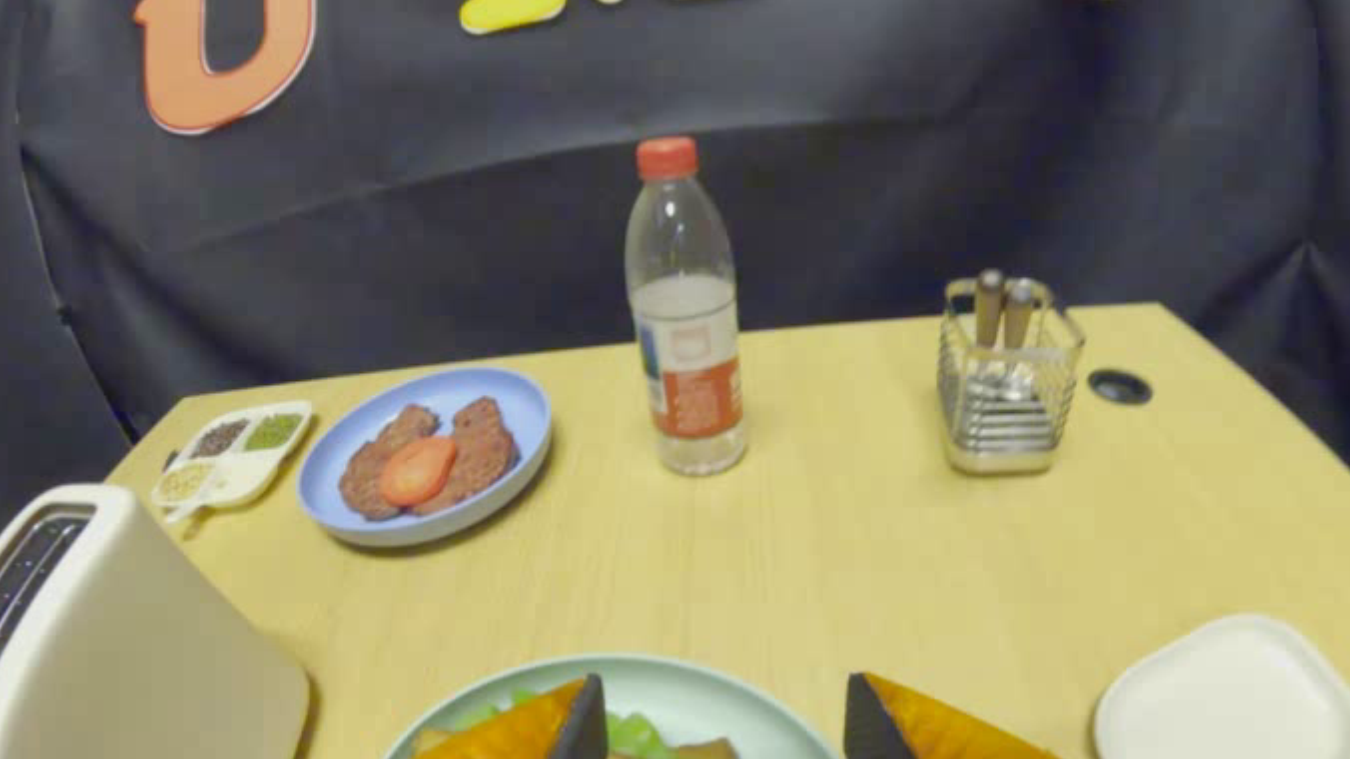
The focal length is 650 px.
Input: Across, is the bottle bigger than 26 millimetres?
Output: Yes.
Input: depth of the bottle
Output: Around 352 millimetres.
